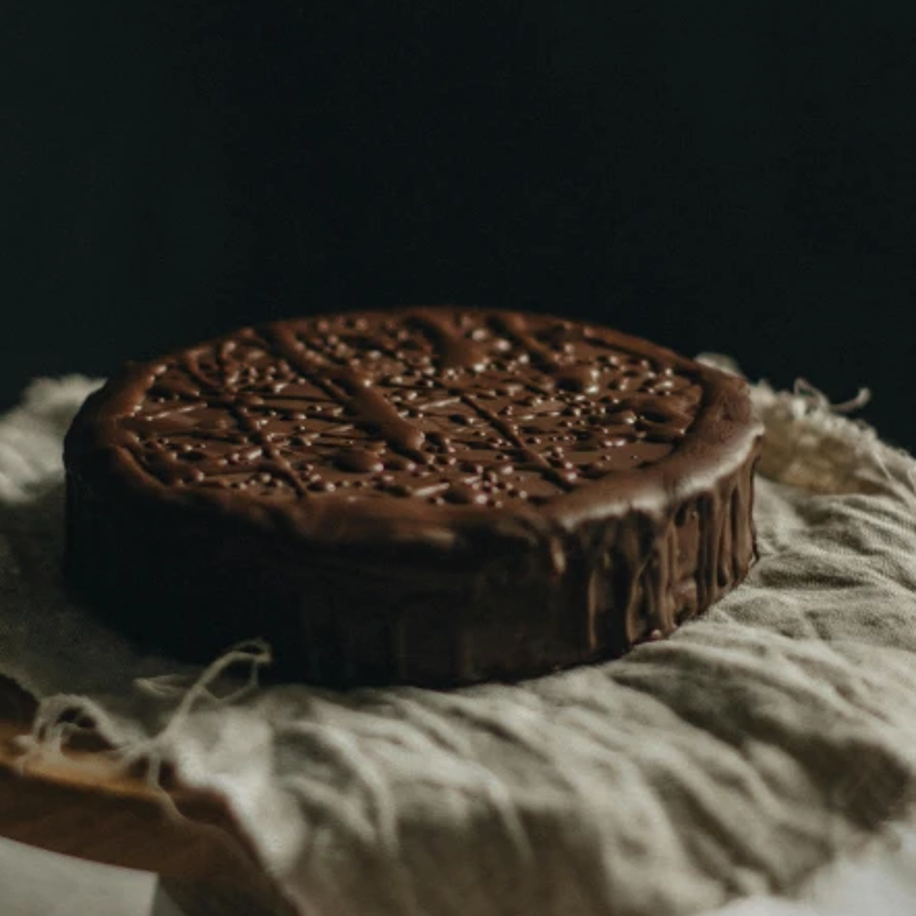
What's the span of the round cake at (413, 494) along its longest direction? Don't use digits.
=> two hundred one millimetres
